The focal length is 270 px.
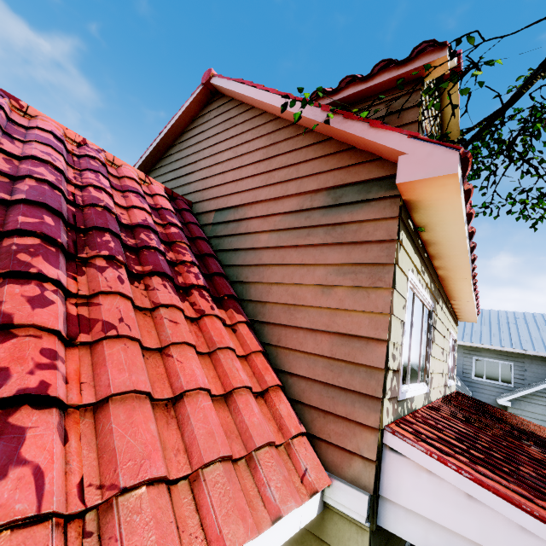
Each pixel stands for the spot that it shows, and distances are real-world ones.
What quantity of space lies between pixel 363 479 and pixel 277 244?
2.61 m

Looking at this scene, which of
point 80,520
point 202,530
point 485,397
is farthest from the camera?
point 485,397

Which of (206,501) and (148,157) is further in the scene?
(148,157)

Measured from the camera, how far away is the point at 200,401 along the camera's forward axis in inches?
77.2

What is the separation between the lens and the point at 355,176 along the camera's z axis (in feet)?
10.6

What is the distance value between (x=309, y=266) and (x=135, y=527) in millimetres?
2594

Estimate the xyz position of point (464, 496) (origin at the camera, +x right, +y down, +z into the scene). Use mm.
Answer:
(1374, 1601, 1959)

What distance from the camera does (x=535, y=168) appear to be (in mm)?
5059

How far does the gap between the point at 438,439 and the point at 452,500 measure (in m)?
0.59

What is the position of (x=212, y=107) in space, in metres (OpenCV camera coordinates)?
(-1.32, -3.56, 5.89)

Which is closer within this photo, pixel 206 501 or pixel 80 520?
pixel 80 520

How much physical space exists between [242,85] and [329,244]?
3.63 metres

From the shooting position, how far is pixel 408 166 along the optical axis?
2578 millimetres

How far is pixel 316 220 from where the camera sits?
338cm

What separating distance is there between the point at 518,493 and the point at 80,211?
4346 mm

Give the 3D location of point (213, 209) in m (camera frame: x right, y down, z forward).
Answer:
(-1.03, -1.10, 4.74)

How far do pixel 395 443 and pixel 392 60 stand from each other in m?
4.52

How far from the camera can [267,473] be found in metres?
1.95

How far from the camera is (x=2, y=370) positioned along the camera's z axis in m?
1.27

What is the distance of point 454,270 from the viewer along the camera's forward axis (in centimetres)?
455

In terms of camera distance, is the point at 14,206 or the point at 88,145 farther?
the point at 88,145

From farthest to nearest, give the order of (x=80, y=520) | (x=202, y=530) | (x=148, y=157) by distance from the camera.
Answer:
1. (x=148, y=157)
2. (x=202, y=530)
3. (x=80, y=520)

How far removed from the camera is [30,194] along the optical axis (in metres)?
2.25
